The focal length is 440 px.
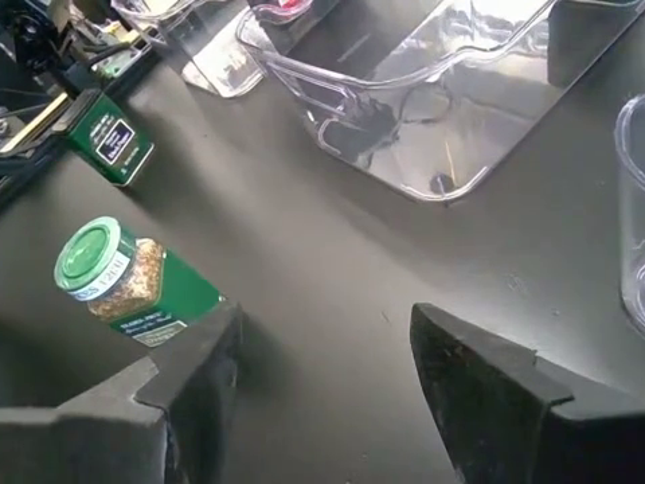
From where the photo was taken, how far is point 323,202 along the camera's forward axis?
33.7cm

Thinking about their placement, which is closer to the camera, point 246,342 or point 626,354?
point 626,354

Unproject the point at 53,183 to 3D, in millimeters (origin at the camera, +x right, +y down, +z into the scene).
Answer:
(-362, -79, 550)

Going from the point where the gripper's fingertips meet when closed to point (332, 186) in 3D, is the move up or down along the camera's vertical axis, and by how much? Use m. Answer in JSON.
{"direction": "up", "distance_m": 0.064}

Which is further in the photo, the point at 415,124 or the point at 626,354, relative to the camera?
the point at 415,124

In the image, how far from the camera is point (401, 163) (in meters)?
0.325

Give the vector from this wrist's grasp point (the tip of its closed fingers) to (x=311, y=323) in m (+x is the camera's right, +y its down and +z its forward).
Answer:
(-0.009, 0.033, 0.172)

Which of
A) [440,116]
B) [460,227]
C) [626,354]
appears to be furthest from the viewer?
[440,116]

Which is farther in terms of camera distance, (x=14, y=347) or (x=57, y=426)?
(x=14, y=347)

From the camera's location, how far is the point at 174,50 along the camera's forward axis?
0.478 metres

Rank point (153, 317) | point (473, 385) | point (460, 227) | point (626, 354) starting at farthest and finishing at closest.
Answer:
point (460, 227)
point (153, 317)
point (626, 354)
point (473, 385)

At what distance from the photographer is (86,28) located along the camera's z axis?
57.6cm

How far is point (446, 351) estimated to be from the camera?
0.087 metres

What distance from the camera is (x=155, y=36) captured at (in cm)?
45.4

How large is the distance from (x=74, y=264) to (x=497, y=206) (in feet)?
0.819

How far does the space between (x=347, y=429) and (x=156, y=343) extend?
0.428ft

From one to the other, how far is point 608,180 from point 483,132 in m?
0.085

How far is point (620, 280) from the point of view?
227 millimetres

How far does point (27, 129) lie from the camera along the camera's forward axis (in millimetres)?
655

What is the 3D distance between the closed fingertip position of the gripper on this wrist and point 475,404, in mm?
41

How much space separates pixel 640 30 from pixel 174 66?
46.7 cm

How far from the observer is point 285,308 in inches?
11.62

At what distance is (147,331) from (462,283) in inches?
7.46

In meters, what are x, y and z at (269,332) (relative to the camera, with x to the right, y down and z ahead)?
(-0.036, 0.061, 0.289)

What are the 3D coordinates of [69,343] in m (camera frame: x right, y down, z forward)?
(-0.224, 0.090, 0.362)

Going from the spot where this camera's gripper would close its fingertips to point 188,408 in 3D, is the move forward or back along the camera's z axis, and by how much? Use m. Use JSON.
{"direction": "back", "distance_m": 0.044}

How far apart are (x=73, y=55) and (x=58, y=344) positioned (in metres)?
0.384
